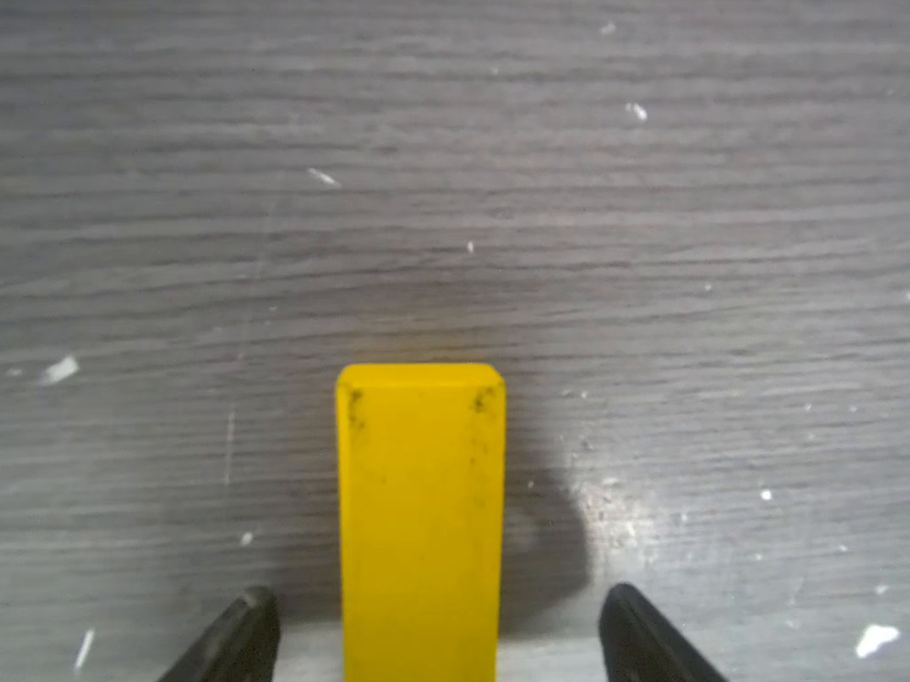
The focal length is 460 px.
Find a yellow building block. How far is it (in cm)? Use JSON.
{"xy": [398, 669], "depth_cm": 8.2}
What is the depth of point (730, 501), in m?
0.100
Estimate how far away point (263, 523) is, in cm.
9.4
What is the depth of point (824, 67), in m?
0.086
